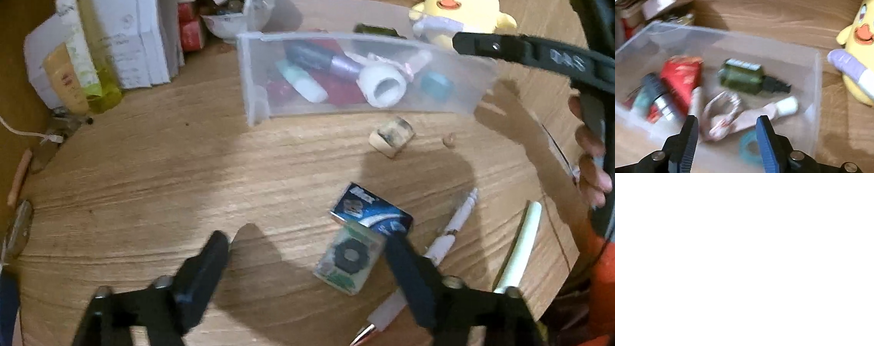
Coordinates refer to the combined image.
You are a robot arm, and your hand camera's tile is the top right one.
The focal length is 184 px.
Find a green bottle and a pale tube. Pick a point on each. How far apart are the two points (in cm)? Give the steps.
Green bottle: at (743, 75), depth ≈ 23.0 cm
Pale tube: at (772, 110), depth ≈ 20.9 cm
Difference across the image ≈ 5.3 cm
Depth difference = 23.0 − 20.9 = 2.1 cm
Total distance = √(difference across the image² + depth difference²) = √(5.3² + 2.1²) = 5.7 cm
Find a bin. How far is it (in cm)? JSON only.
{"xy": [816, 86], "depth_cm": 16.4}
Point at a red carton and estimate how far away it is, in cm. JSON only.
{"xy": [682, 77], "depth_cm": 25.2}
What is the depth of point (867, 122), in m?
0.199
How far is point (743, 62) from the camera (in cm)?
24.0
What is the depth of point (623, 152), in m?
0.194
